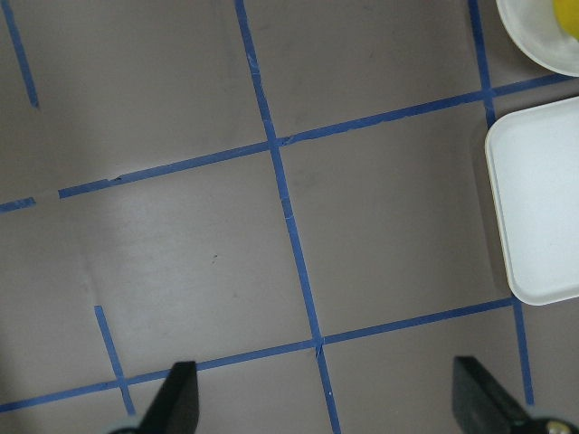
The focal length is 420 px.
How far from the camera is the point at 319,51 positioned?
0.448m

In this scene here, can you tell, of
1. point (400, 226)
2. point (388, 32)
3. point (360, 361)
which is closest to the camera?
point (388, 32)

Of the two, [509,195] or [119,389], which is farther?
[119,389]

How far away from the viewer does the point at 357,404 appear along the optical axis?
52.6 cm

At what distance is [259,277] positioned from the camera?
49.5 cm

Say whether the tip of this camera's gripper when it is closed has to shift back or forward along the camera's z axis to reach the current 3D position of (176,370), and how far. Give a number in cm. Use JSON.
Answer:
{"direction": "back", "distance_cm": 2.1}

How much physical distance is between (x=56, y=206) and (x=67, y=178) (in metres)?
0.036

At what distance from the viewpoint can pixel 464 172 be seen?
47.1 centimetres

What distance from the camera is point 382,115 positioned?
0.460 m

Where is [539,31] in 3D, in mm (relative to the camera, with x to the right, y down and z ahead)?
(260, -196, 436)

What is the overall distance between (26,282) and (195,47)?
1.114 ft

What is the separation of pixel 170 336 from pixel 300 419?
0.637 ft

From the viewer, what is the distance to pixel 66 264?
0.494m

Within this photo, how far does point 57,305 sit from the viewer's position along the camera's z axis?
503 mm

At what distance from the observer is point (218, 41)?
1.468 feet

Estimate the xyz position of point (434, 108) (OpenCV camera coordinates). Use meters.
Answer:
(0.157, -0.121, 0.458)

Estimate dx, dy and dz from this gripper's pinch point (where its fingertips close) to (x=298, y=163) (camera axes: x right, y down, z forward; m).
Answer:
(-0.004, -0.120, 0.310)

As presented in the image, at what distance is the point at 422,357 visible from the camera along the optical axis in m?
0.513

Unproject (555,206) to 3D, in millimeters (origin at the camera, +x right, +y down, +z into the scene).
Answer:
(300, -13, 474)

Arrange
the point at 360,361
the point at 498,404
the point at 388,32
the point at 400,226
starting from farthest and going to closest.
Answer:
1. the point at 360,361
2. the point at 400,226
3. the point at 388,32
4. the point at 498,404

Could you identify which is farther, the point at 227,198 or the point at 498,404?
the point at 227,198

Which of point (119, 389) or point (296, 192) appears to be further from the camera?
point (119, 389)

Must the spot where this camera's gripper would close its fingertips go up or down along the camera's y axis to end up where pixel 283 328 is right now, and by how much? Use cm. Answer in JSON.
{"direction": "down", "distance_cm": 7.5}

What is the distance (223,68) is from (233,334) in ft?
1.008

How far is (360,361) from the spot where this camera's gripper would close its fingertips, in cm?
38.0

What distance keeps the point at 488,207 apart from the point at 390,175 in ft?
0.391

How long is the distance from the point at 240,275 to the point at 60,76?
0.296 metres
